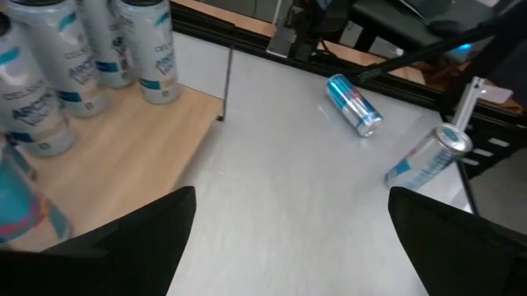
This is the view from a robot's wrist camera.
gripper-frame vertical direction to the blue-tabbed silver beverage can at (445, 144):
down
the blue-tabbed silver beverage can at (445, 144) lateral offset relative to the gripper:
238mm to the right
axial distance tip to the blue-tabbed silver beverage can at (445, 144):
252mm
